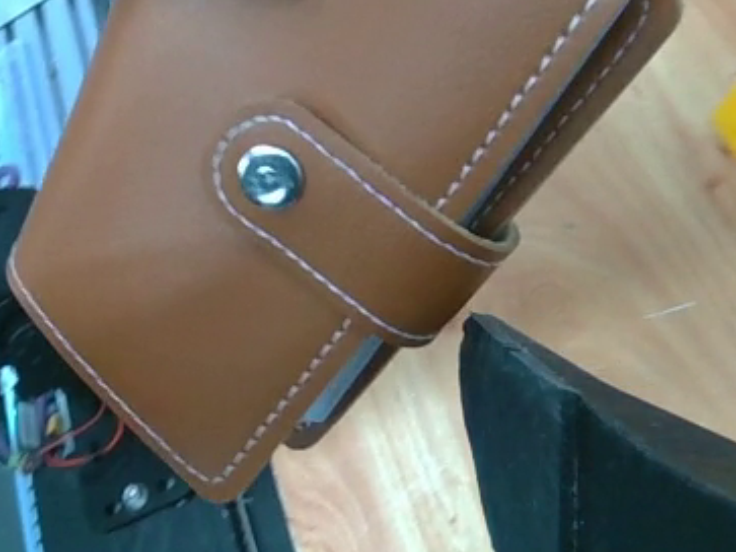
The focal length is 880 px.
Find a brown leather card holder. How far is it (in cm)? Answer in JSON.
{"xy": [327, 120], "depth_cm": 12.4}
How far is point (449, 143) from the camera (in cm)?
11.6
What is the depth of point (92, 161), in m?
0.146
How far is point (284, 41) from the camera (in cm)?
12.6
